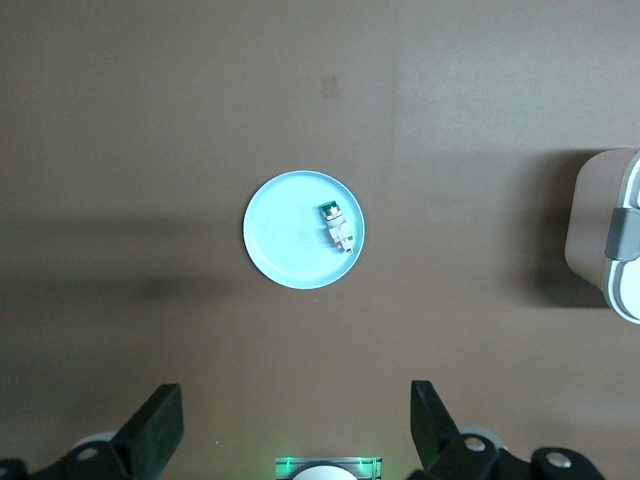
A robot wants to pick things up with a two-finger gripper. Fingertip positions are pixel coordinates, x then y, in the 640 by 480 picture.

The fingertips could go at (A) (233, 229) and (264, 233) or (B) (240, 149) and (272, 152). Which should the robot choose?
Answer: A

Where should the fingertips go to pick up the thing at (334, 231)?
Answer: [[322, 229], [370, 218]]

